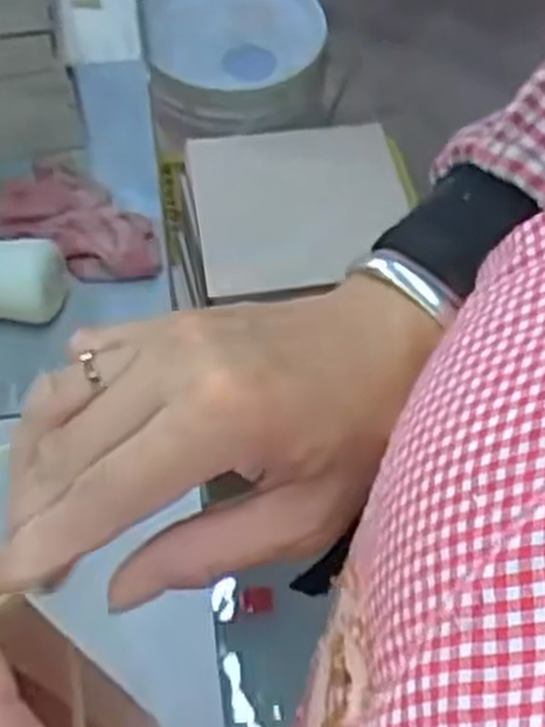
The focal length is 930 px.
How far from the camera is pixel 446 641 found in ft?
0.55

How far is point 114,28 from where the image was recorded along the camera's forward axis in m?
1.00

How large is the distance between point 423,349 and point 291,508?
6.3cm

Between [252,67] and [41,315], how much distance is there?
2.658 ft

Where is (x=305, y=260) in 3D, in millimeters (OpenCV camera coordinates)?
(29, -89, 790)

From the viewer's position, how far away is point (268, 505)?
0.931ft

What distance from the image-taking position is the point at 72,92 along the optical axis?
0.82m

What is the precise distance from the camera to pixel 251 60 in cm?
143.1

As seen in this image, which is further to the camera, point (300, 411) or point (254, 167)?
point (254, 167)

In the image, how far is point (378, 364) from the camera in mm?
282

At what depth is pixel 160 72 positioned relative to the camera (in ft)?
4.56

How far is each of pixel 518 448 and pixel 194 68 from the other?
4.336ft

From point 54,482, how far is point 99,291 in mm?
533

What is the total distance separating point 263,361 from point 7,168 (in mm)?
661

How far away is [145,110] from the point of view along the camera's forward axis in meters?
0.93

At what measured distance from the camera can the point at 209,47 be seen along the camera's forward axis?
1.43 metres

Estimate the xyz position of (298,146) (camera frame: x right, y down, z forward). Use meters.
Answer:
(0.024, -0.200, 0.834)

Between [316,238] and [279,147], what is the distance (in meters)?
0.10

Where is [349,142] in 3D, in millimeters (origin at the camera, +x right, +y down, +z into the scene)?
(72, -207, 847)

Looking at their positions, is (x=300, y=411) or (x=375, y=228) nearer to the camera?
(x=300, y=411)
